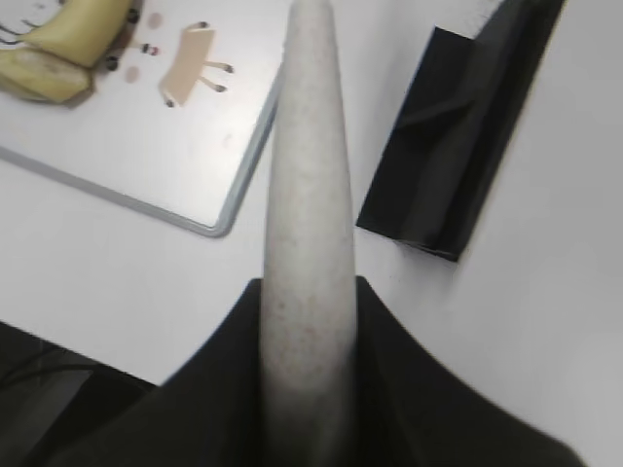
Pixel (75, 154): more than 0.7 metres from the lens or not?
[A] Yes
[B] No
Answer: [B]
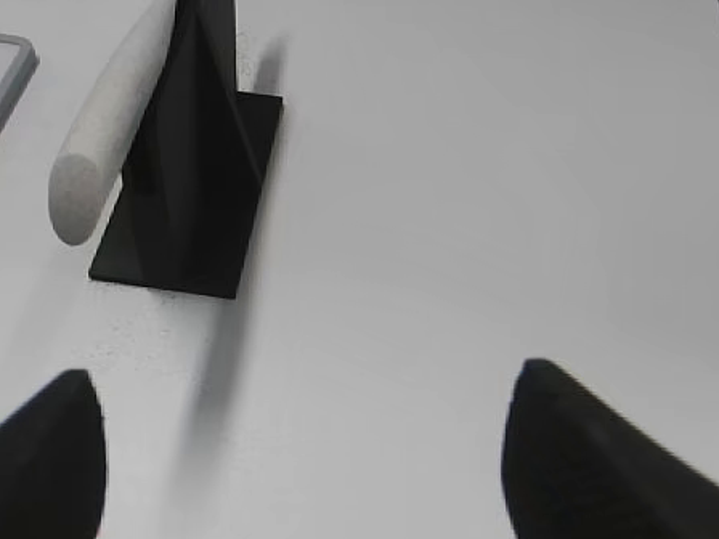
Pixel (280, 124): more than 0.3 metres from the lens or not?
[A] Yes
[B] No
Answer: [A]
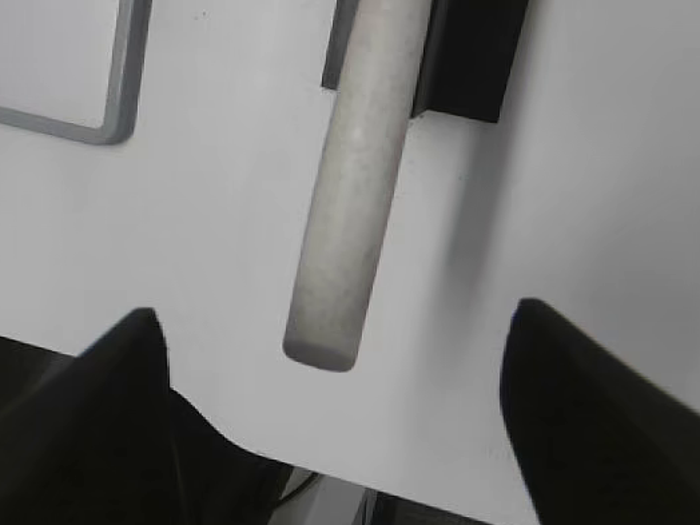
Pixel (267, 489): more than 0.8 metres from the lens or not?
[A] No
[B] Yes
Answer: [A]
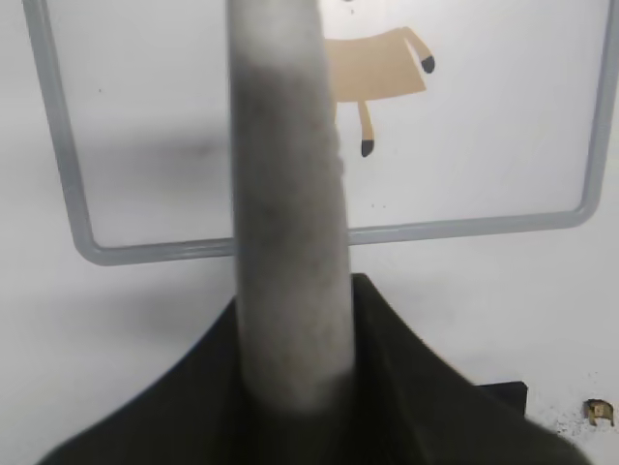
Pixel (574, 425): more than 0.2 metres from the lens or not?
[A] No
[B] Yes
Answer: [B]
